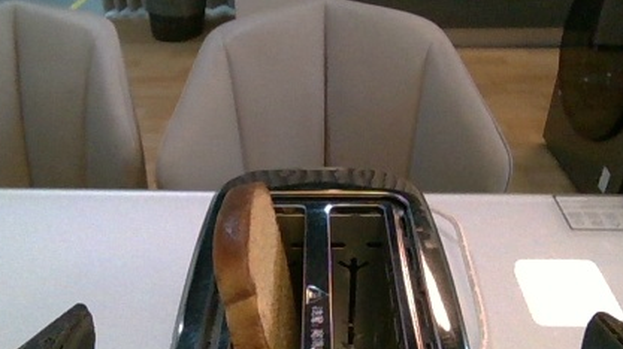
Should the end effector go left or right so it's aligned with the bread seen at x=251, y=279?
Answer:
Left
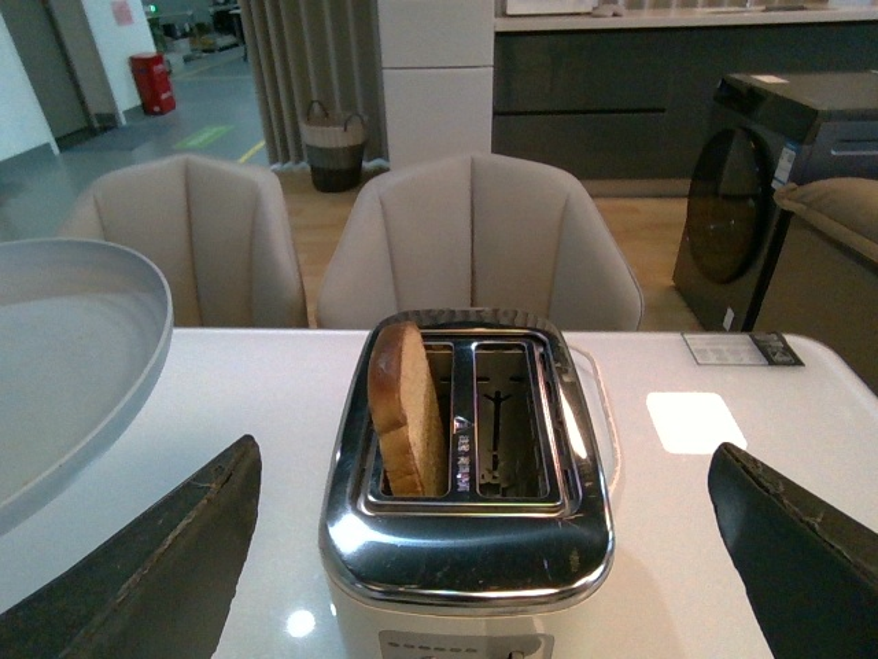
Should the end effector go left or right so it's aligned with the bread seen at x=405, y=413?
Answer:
Left
